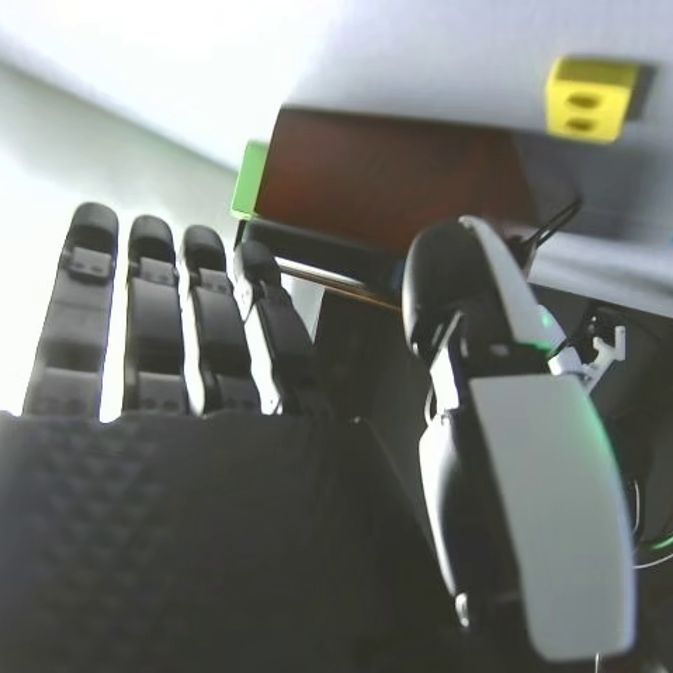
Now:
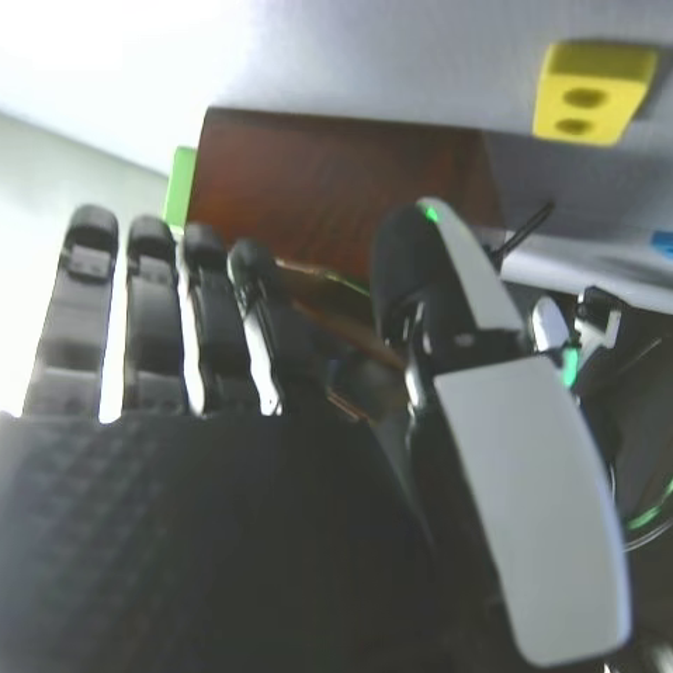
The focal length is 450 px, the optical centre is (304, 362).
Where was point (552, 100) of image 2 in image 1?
[560, 102]
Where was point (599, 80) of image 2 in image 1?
[593, 86]
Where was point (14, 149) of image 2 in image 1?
[105, 139]
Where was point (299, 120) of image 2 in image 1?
[358, 118]
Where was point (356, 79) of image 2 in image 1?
[407, 84]
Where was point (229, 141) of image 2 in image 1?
[298, 137]
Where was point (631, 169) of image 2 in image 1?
[641, 166]
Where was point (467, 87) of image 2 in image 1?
[495, 92]
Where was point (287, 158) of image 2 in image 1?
[345, 149]
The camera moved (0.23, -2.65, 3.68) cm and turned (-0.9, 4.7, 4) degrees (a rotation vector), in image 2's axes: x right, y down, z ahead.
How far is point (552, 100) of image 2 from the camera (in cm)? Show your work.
Same point in image 1: (560, 102)
Lens distortion: too large to triangulate
Depth: about 11.4 cm
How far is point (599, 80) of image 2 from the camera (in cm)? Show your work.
Same point in image 1: (593, 86)
Lens distortion: too large to triangulate
Depth: about 9.9 cm
